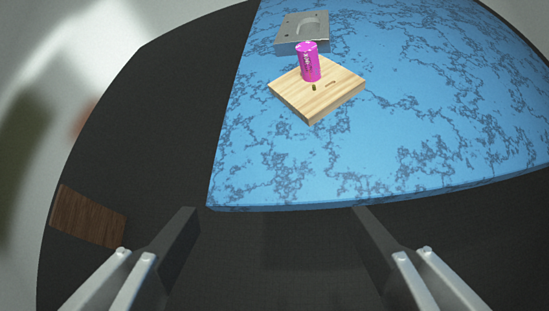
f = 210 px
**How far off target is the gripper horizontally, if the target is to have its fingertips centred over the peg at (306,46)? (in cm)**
24

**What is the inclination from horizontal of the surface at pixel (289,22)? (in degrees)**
0

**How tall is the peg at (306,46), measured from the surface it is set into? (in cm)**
6

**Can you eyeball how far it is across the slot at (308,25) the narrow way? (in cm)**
5

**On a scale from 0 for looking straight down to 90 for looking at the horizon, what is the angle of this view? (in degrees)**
35

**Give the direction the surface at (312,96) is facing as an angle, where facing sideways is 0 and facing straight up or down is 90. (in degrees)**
90

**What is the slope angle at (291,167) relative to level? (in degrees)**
0

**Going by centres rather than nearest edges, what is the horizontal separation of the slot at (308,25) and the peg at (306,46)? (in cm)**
17

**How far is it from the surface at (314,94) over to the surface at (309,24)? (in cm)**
24

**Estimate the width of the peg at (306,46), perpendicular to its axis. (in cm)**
3

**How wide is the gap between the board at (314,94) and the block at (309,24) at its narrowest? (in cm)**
3

